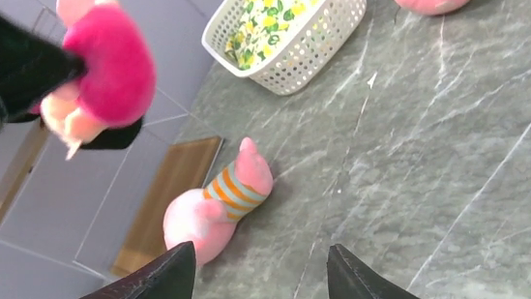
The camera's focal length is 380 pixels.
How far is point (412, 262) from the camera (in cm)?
34.2
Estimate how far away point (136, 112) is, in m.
0.31
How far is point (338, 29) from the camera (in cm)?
53.9
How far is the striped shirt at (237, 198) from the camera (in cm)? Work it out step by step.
Physical span ≈ 6.3 cm
Endpoints: (216, 177), (250, 211)
Apparent span = √((250 - 216)² + (211 - 177)²) = 48 px
Depth = focal length × physical span / apparent span = 380 × 6.3 / 48 = 49.9 cm
